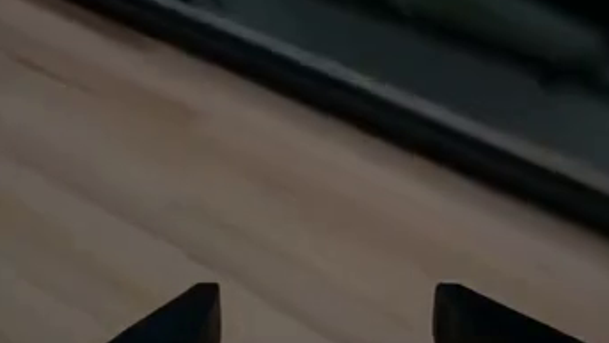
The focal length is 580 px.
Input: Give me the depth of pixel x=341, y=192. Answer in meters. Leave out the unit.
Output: 0.35
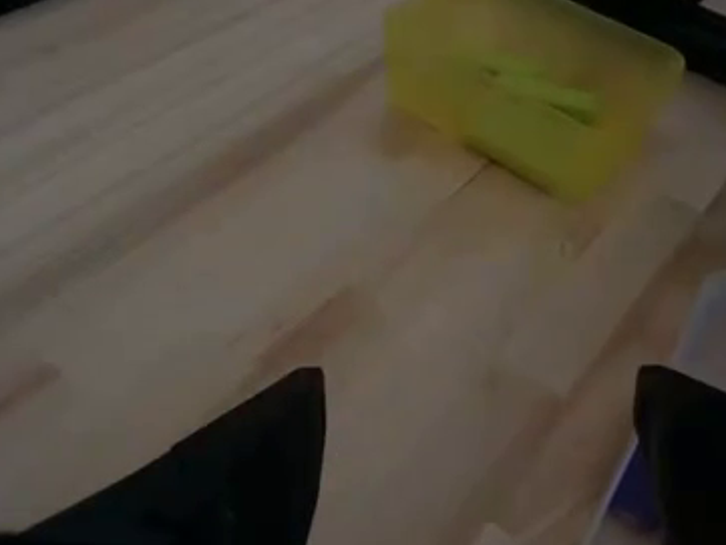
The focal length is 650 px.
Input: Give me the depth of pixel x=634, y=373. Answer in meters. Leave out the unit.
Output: 0.35
